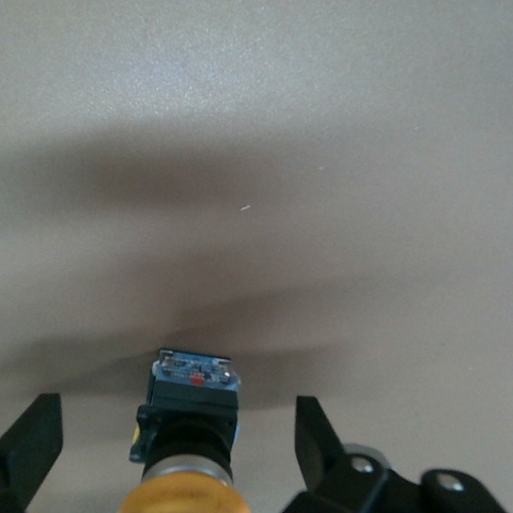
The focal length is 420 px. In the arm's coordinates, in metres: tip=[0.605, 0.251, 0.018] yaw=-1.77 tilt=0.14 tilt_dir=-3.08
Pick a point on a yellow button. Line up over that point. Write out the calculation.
Yellow button: at (186, 496)
Spot straight below the gripper: (183, 376)
Gap right in the picture ~ 0.002 m
Gap up in the picture ~ 0.012 m, after correcting for the viewing angle (in raw pixels, the point is below the landing spot)
Picture right, in the arm's axes = (cos(yaw), sin(yaw)) = (cos(-1.77), sin(-1.77)) = (-0.198, -0.980)
Picture up, in the arm's axes = (-sin(yaw), cos(yaw)) = (0.980, -0.198)
Move = gap right * picture right + gap up * picture up = 0.002 * (-0.198, -0.980) + 0.012 * (0.980, -0.198) = (0.011, -0.004) m
New position = tip + move = (0.605, 0.251) + (0.011, -0.004) = (0.616, 0.247) m
Distance to move = sqrt(0.011**2 + (-0.004)**2) = 0.012 m
Lined up to begin with (within 0.02 m)? 0.012 < 0.02, so yes
